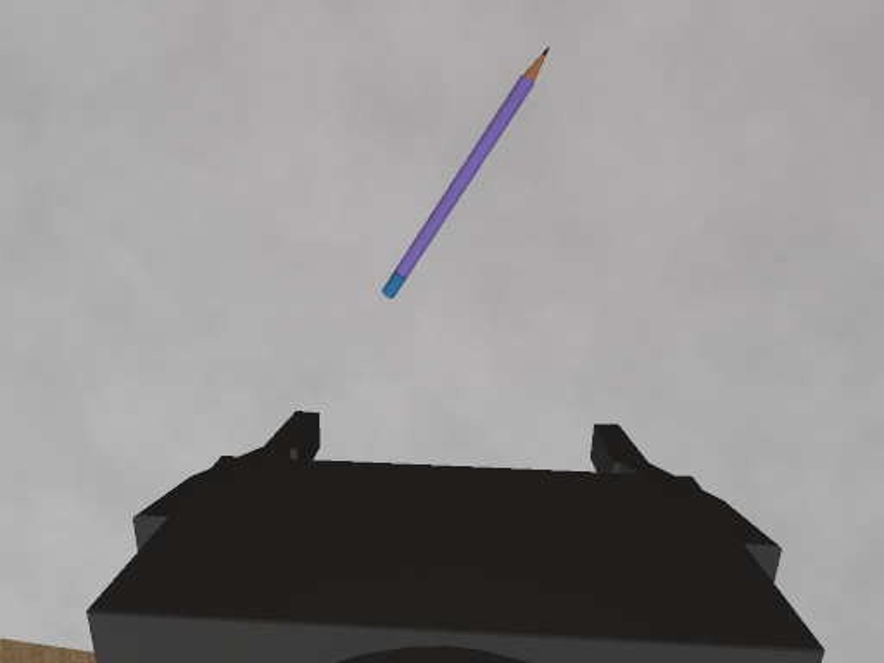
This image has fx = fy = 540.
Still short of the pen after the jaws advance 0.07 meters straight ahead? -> Yes.
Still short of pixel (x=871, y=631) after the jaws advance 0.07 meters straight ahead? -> Yes.
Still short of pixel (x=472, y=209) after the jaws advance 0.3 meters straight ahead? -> No.
